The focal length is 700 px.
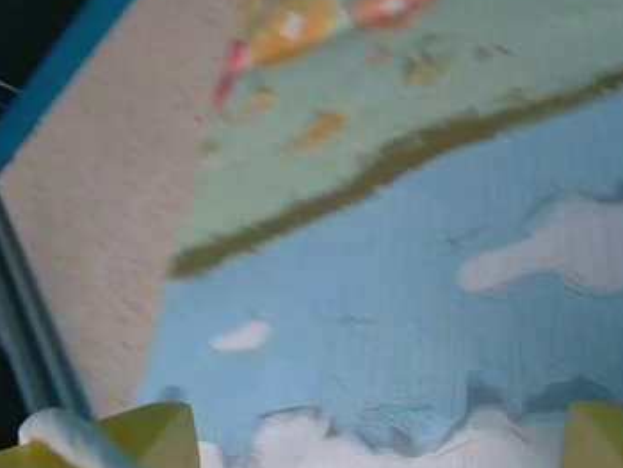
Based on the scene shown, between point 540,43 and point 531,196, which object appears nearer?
point 531,196

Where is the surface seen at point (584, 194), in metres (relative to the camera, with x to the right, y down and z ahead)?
(0.060, -0.009, 0.149)

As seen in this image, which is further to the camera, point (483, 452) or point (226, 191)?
point (226, 191)

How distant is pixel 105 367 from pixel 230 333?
282 mm

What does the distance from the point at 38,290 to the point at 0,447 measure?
0.347 feet

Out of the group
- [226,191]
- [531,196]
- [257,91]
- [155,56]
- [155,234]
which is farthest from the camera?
[155,56]

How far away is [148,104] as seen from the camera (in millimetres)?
502

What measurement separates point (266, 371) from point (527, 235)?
0.072 metres

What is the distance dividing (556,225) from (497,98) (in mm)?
47

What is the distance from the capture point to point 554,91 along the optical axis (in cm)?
17.1

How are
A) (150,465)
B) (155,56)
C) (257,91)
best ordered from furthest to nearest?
1. (155,56)
2. (257,91)
3. (150,465)

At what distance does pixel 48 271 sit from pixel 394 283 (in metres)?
0.406

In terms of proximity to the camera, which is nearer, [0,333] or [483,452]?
[483,452]

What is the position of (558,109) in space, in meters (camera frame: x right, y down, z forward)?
(0.061, -0.031, 0.167)

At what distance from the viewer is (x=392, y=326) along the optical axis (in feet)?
0.520

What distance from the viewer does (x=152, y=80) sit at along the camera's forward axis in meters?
0.508

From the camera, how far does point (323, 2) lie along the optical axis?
258 millimetres

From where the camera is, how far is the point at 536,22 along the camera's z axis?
189mm

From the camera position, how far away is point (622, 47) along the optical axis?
0.547ft

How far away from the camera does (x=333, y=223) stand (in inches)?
7.49

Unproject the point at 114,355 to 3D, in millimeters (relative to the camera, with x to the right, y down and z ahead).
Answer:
(-120, 74, 447)

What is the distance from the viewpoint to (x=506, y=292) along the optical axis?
147 mm
